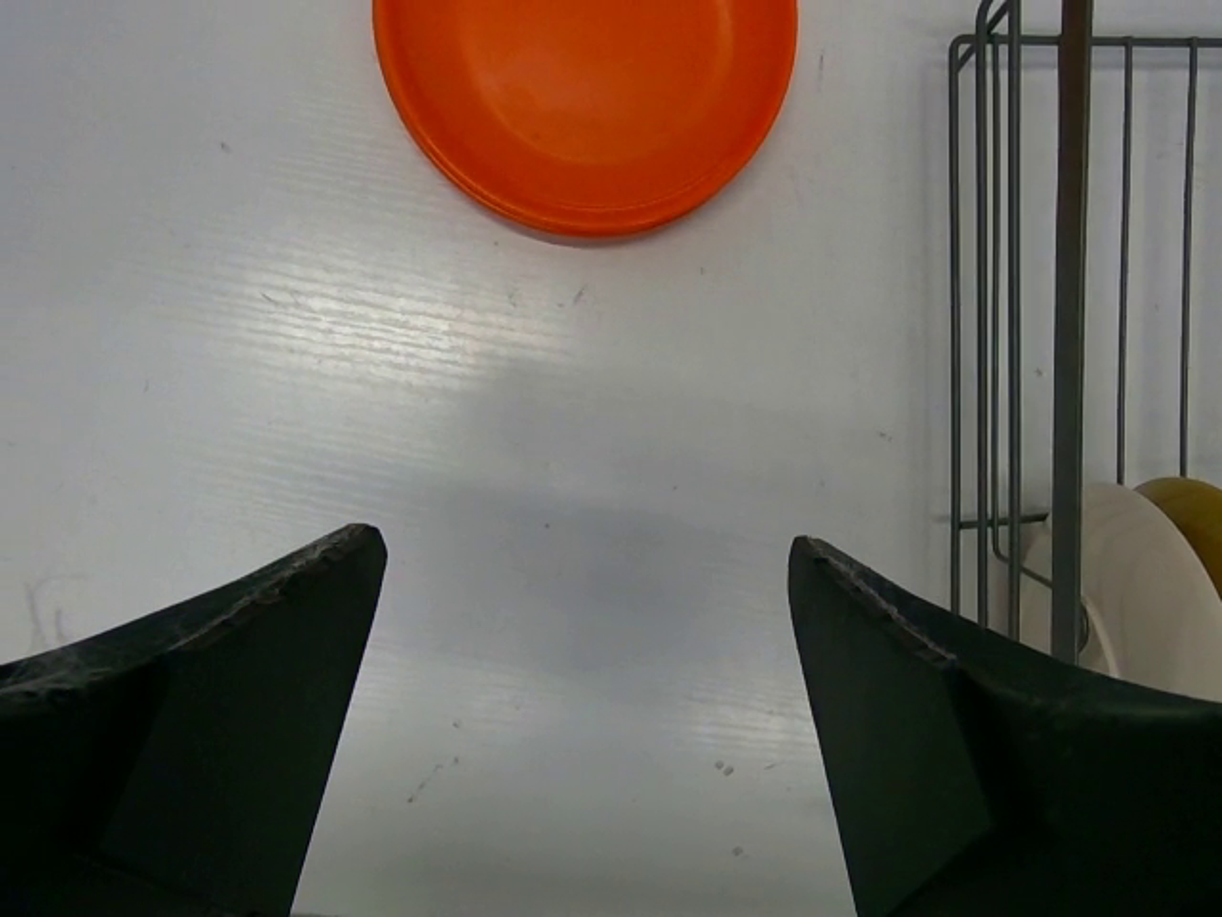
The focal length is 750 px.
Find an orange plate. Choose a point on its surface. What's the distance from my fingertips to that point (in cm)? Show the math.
Where the fingertips would meet: at (580, 549), depth ~ 14.9 cm
Orange plate: at (583, 115), depth ~ 28.3 cm
Forward = object depth - fingertip depth = 28.3 - 14.9 = 13.4 cm
Right of the fingertips ~ -0.4 cm
Down from the fingertips ~ -14.9 cm
Distance = sqrt(forward**2 + right**2 + down**2) = sqrt(13.4**2 + (-0.4)**2 + (-14.9)**2) = 20.0 cm
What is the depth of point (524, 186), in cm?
27.9
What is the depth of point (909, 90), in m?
0.31
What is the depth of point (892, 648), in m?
0.09
